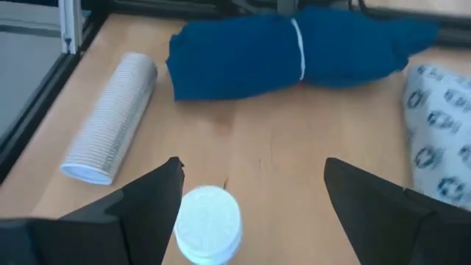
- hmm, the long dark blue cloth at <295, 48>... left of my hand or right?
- right
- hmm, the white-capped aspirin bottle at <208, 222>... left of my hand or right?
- left
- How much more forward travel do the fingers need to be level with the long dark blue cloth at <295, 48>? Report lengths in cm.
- 22.1 centimetres
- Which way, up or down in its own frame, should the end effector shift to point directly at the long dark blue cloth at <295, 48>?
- up
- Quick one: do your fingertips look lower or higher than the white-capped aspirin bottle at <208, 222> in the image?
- higher
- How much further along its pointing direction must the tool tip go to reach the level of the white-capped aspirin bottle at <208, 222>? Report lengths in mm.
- 25 millimetres
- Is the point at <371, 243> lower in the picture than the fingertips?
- yes
